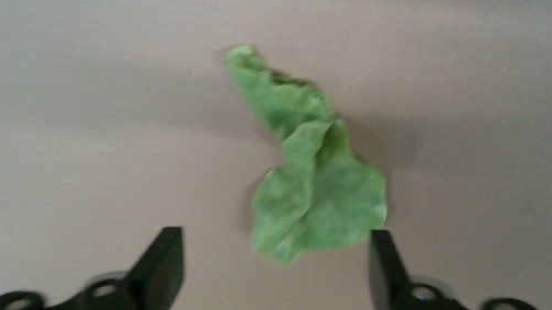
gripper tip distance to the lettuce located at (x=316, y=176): 95mm
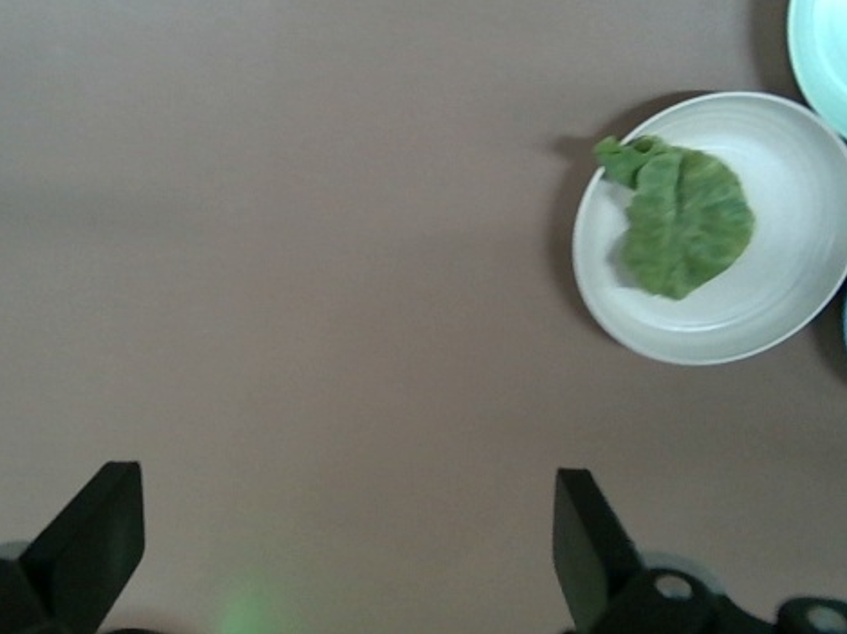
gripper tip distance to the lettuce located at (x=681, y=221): 394mm
